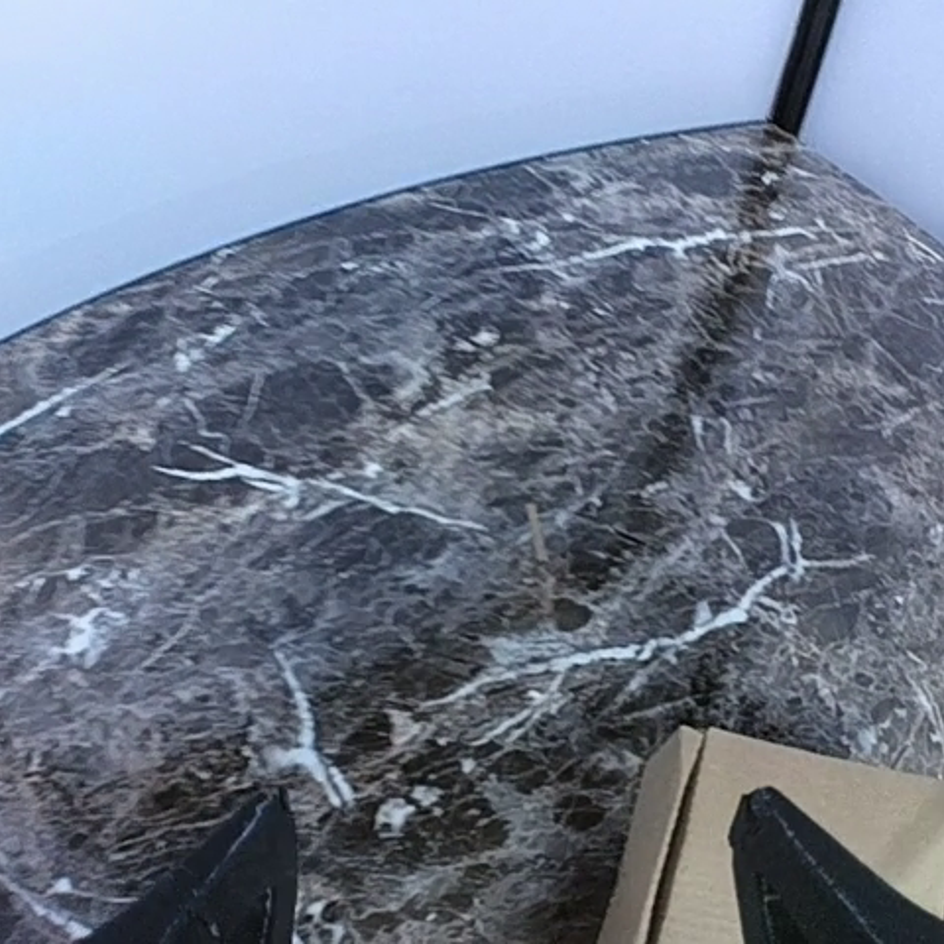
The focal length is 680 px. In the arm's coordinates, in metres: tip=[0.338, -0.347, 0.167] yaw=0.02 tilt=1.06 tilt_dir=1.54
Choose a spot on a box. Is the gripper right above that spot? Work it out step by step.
Box: pixel (905, 825)
Going straight down, the gripper lands at: (479, 878)
Gap right in the image ≈ 0.138 m
Gap up in the image ≈ 0.000 m
Image right, in the arm's axes = (cos(yaw), sin(yaw)) = (cos(0.02), sin(0.02)) = (1.000, 0.020)
Image up, in the arm's axes = (-sin(yaw), cos(yaw)) = (-0.020, 1.000)
Move = gap right · image right + gap up · image up = 0.138 · (1.000, 0.020) + 0.000 · (-0.020, 1.000) = (0.138, 0.003) m
Goal = tip + move = (0.338, -0.347) + (0.138, 0.003) = (0.476, -0.344) m
Length of the move = √(0.138² + 0.003²) = 0.138 m
Lined up (within 0.02 m)? 0.138 ≥ 0.02, so no
